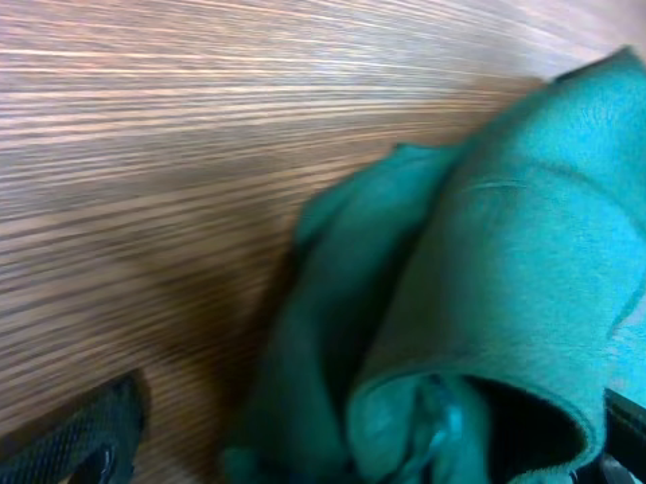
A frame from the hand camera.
Q1. Say whether the green cloth at <493, 296> is left of the gripper. Answer yes or no.
A1. No

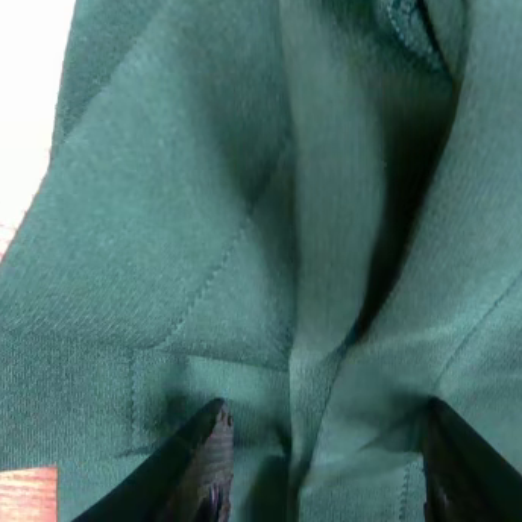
Q2. Say whether the green cloth at <446, 246> is left of the gripper. Answer yes or no.
A2. No

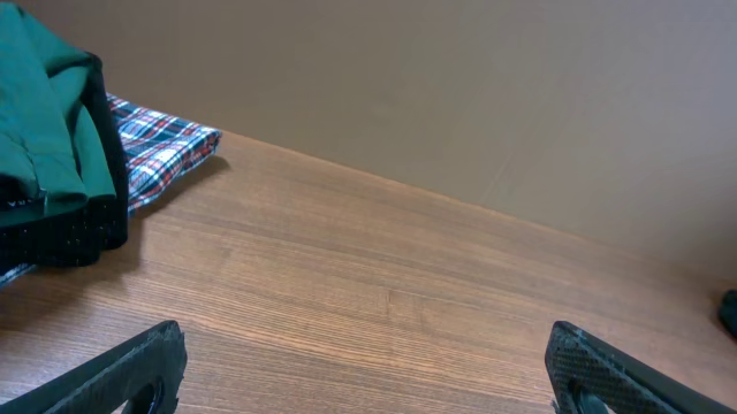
Q3. Say whether the green fabric at <50, 138> is left of the gripper. Answer yes or no.
A3. Yes

